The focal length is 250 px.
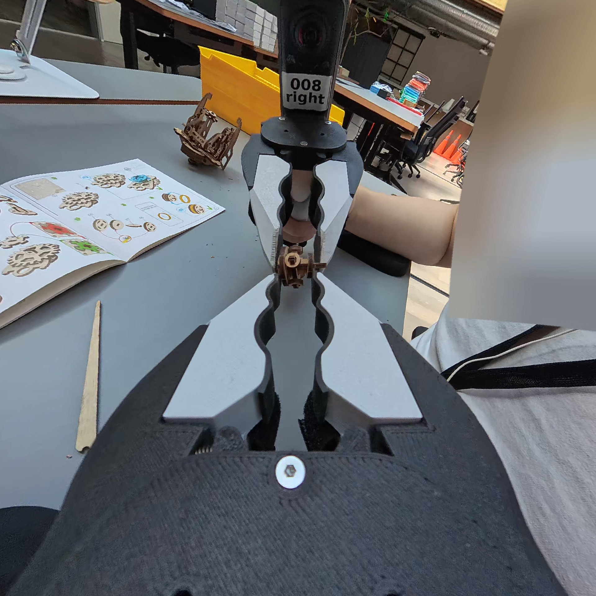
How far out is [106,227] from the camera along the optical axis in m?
0.238

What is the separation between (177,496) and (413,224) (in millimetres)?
393

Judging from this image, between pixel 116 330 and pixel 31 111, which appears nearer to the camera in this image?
pixel 116 330

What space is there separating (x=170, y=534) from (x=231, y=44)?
328.7 centimetres

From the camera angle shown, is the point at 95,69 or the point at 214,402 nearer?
the point at 214,402

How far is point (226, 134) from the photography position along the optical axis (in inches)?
14.20

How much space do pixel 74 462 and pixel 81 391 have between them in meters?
0.039

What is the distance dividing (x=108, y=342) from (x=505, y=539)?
21.5 cm

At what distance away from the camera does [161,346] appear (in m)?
0.187

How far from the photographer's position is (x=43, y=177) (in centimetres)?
25.4

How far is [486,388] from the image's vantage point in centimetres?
18.6

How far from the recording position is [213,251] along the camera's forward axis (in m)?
0.276

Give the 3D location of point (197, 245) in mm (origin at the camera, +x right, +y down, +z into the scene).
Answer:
(-110, -57, 274)

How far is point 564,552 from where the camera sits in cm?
12.2

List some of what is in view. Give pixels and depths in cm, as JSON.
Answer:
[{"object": "grey table", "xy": [177, 306], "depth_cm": 21.5}, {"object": "yellow bin", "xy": [238, 83], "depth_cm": 51.3}, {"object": "small wooden assembly", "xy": [295, 266], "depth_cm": 14.2}, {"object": "finished wooden model", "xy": [206, 144], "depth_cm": 35.6}, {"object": "thin wooden stick", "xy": [88, 377], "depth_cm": 15.6}, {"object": "open instruction booklet", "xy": [90, 219], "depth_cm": 23.8}]

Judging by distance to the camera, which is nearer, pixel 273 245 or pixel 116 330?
pixel 273 245

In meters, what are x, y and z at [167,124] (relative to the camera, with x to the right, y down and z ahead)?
(-0.236, -0.313, 0.452)

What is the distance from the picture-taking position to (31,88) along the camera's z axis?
0.358 m
